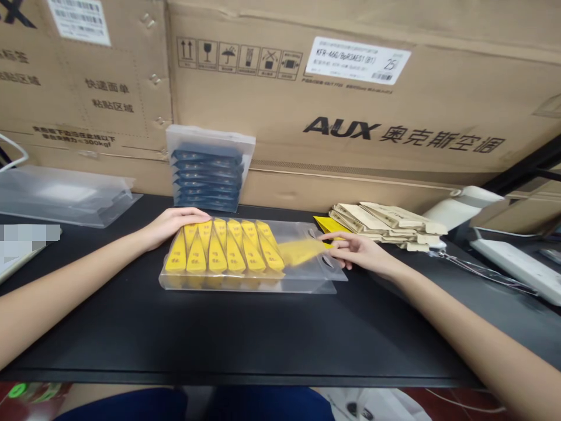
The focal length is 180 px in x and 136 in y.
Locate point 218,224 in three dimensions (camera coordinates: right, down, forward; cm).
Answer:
(-10.7, 3.1, 30.2)

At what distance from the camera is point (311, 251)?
0.326m

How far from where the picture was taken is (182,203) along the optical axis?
385 mm

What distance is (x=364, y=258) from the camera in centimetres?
33.4

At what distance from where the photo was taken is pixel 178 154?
295 mm

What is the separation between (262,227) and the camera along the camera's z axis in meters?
0.325

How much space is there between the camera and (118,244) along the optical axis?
0.205 m

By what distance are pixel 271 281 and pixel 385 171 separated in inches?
15.51

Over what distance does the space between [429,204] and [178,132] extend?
64.4 cm

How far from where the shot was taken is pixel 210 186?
36.0 centimetres

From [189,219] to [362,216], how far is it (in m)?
0.385

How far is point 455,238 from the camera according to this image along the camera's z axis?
23.60 inches

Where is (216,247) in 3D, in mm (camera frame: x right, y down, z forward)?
(-94, 72, 254)

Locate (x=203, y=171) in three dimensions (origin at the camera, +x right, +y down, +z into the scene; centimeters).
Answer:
(-14.8, -10.1, 33.2)

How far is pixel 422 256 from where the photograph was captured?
48.8 centimetres

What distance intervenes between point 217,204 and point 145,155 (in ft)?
0.655

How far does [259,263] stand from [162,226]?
0.161 m
